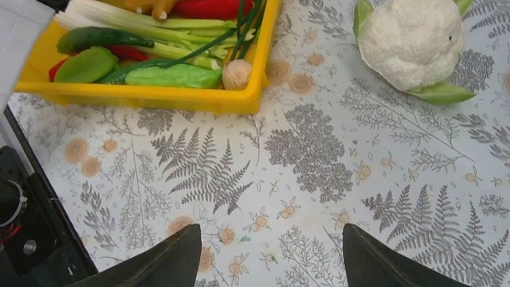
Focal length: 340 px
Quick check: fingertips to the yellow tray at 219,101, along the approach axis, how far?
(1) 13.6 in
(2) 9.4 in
(2) 9.4 in
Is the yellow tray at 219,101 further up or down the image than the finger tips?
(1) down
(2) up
(2) up
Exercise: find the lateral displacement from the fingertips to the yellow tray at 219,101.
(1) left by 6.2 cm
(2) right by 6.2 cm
(1) left by 6.2 cm
